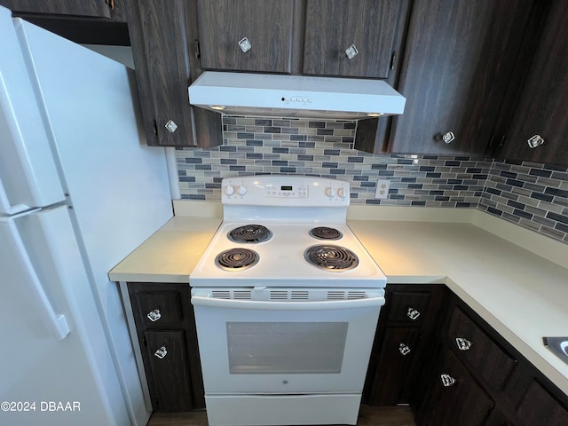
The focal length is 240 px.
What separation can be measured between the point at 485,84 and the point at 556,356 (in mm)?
1033

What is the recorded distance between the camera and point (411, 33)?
0.98 m

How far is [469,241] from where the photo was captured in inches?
53.2

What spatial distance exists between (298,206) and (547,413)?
3.79ft

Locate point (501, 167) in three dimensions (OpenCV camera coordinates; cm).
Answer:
(127, -27, 142)

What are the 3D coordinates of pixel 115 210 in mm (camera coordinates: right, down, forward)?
(-697, -9, 1009)

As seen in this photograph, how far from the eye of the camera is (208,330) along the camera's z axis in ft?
3.36

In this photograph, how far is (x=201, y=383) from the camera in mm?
1231

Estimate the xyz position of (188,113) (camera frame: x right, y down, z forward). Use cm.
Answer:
(-41, -43, 106)

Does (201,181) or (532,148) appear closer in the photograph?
(532,148)

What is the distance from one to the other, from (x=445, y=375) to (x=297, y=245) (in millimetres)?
844

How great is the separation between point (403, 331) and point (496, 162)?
1157mm

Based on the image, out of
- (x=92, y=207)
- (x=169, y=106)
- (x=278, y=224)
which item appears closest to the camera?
(x=92, y=207)

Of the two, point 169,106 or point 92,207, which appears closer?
point 92,207

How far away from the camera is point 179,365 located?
1166 millimetres

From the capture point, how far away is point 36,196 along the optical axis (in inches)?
26.4

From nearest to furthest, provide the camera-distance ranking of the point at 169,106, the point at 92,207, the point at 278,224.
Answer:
the point at 92,207 → the point at 169,106 → the point at 278,224

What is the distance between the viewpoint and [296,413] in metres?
1.22

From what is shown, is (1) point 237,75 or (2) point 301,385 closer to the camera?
(1) point 237,75

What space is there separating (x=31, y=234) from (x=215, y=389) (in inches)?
38.6

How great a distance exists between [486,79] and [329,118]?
70 cm

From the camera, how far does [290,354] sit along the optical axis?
3.66ft

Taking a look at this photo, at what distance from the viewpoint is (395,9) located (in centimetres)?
95
